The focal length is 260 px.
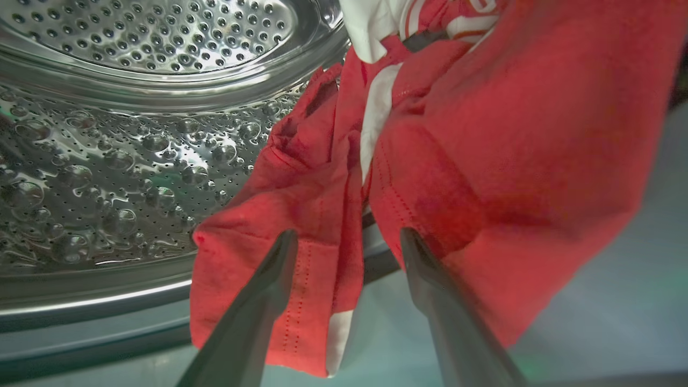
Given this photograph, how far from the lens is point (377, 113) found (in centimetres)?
14.0

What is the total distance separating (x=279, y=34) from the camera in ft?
0.955

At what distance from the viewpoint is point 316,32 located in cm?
29.0

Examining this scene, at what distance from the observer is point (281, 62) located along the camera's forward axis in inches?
12.18

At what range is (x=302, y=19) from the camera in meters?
0.284

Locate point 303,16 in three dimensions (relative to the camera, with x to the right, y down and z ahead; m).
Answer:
(-0.046, -0.207, 0.282)

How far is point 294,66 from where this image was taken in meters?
0.311

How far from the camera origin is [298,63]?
0.309 metres

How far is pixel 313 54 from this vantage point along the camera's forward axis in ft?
0.990
